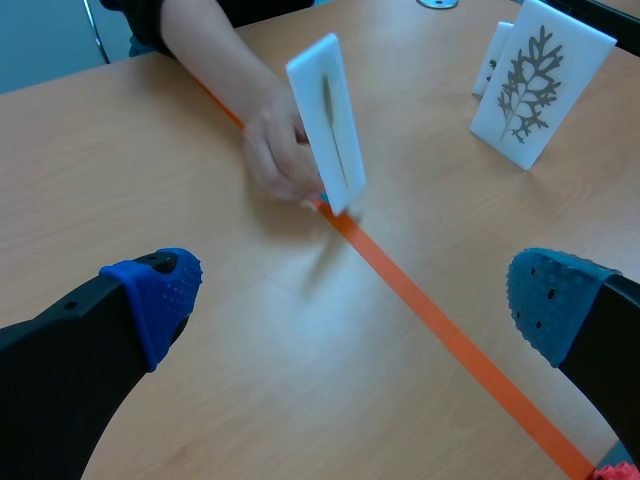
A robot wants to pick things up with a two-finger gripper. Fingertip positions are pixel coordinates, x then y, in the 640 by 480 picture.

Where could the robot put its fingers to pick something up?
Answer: [[271, 87], [364, 90]]

